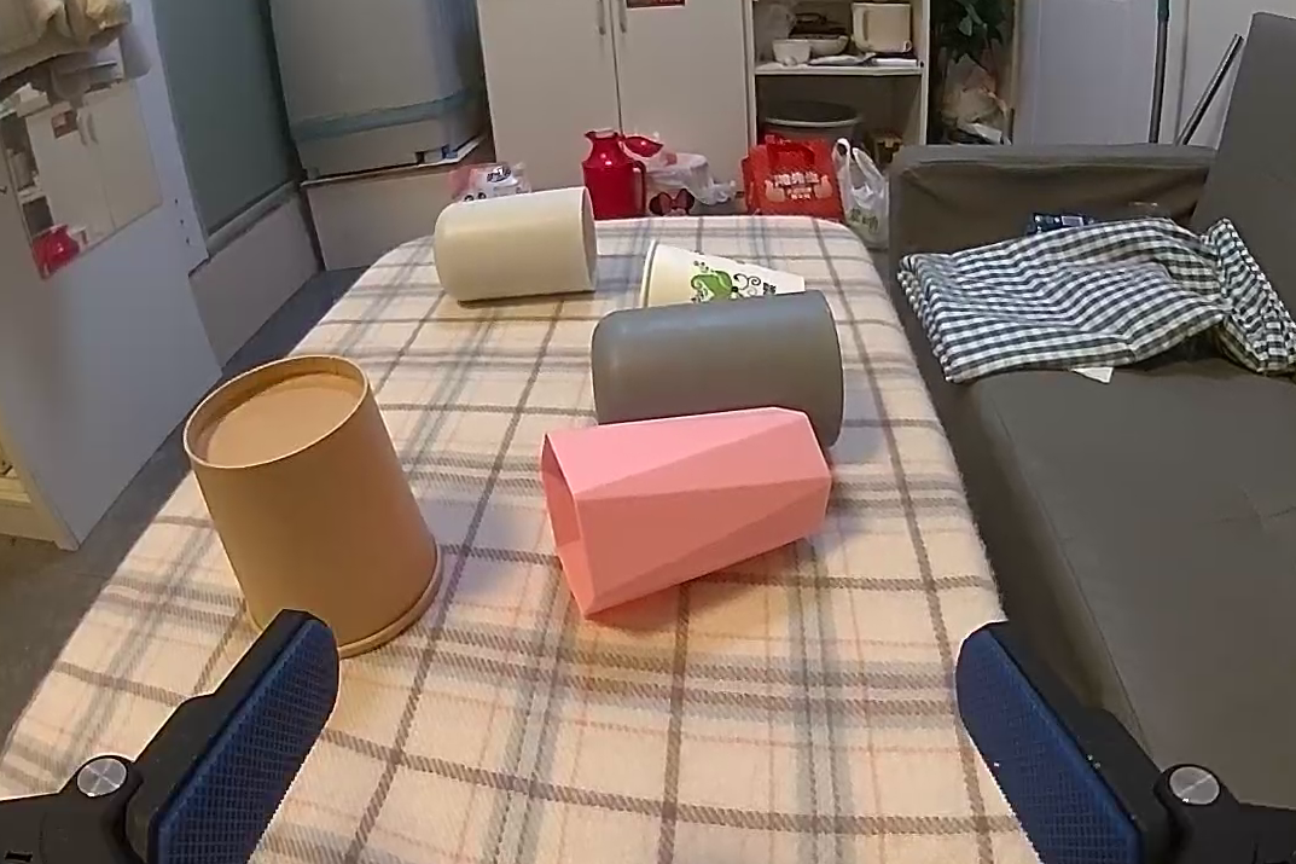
Input: Would you say the checked cloth at pixel column 1100, row 302 is farther from the viewer than the cream cup at pixel column 515, row 245, or closer to the viewer?
Output: farther
Input: Fingers open to 10 centimeters. Is the cream cup at pixel column 515, row 245 too wide for them? Answer yes or no.
Output: no
Input: one word, left or right: which side of the checked cloth at pixel column 1100, row 302 is the pink faceted cup at pixel column 685, row 508 on in the picture?
Output: left
